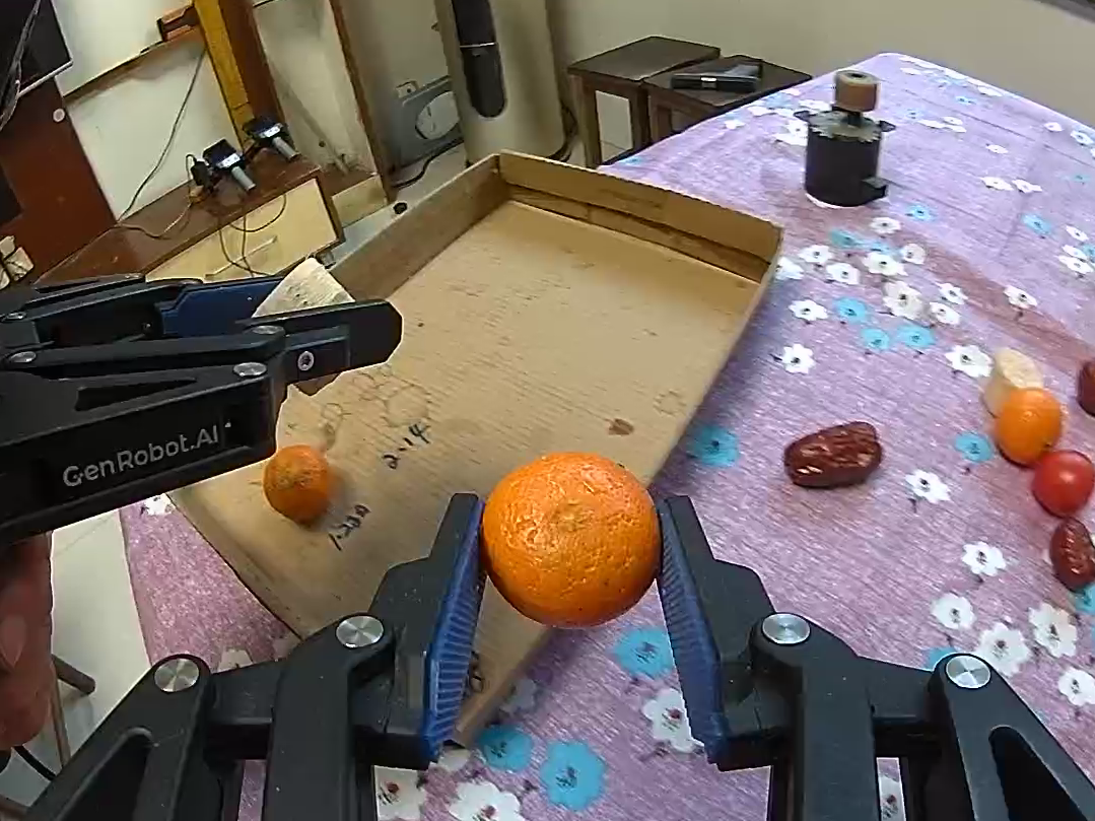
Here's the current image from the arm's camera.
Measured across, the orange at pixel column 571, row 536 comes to 0.03 metres.
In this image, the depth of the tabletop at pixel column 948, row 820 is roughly 0.05 metres.
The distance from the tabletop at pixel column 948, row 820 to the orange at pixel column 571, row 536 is 0.08 metres.
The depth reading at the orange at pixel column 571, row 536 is 0.10 metres.
